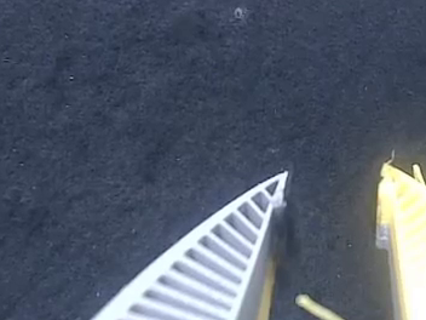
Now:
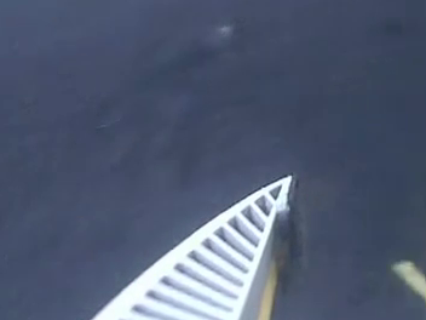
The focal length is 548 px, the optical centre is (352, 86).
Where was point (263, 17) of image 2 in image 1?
[281, 10]
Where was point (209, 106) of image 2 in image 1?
[199, 89]
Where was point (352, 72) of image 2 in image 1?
[370, 94]
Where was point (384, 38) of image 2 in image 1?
[411, 68]
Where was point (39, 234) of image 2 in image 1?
out of view
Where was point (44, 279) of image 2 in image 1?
out of view
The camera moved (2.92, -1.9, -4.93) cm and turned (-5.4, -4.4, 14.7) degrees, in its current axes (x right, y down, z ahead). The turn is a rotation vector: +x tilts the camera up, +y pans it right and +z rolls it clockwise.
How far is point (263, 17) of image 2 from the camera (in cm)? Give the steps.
Same point in image 1: (281, 10)
Lens distortion: small
With the camera's turn undone = (281, 10) rotated by (5.4, 4.4, -14.7) degrees = (299, -27)
Shift in y = -27 - 17 = -44 px
Pixels from centre = -27 - 86 = -113 px
Depth = (focal length * move down - pixels from centre * move ahead) / shift = (548 * (-1.9) - (-113) * (-4.93)) / (-44) = (-1041.2 - 557.09) / (-44) = -1598.29 / (-44) = 36.3 cm
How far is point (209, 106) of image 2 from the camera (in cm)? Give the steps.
Same point in image 1: (199, 89)
Lens distortion: small
With the camera's turn undone = (199, 89) rotated by (5.4, 4.4, -14.7) degrees = (242, 71)
Shift in y = 71 - 106 = -35 px
Pixels from centre = 71 - 86 = -15 px
Depth = (focal length * move down - pixels from centre * move ahead) / shift = (548 * (-1.9) - (-15) * (-4.93)) / (-35) = (-1041.2 - 73.95) / (-35) = -1115.15 / (-35) = 31.9 cm
